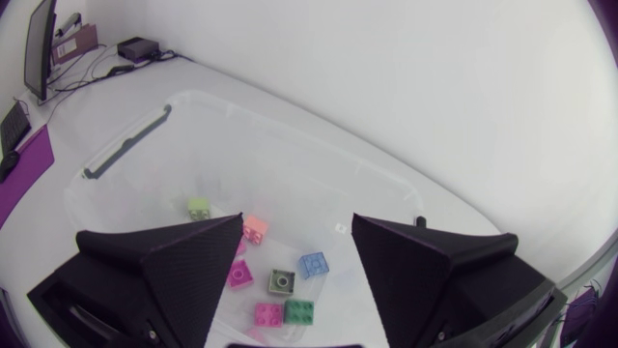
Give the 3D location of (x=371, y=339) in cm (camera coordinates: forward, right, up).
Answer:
(22.4, 10.1, -25.1)

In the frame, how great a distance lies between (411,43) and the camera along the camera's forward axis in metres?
0.360

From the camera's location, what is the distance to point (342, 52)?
450mm

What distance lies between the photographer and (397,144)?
0.514 metres

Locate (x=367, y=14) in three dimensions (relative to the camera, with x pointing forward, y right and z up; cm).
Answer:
(36.8, 14.0, 31.2)

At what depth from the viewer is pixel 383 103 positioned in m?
0.474

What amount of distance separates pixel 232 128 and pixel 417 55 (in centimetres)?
39.4

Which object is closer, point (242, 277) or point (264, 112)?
point (242, 277)

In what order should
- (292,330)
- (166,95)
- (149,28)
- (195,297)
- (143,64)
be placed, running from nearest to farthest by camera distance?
(195,297) < (292,330) < (166,95) < (143,64) < (149,28)

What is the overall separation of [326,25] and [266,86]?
0.256 m

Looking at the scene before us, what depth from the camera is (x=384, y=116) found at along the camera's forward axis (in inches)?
19.31

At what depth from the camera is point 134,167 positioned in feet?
0.605

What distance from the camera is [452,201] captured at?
1.522ft

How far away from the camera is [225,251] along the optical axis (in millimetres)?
88

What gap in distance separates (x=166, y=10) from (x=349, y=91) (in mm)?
776

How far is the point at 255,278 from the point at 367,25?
50.5cm

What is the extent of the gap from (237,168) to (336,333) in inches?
10.11

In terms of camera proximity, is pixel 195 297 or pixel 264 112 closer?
pixel 195 297

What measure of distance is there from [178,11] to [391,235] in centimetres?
90.3

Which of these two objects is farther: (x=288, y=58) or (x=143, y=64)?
(x=143, y=64)

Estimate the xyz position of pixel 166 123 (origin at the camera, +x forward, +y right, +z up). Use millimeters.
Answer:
(208, -148, 44)

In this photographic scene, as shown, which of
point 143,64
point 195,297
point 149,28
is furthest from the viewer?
point 149,28

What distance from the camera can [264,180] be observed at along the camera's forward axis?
0.249 metres
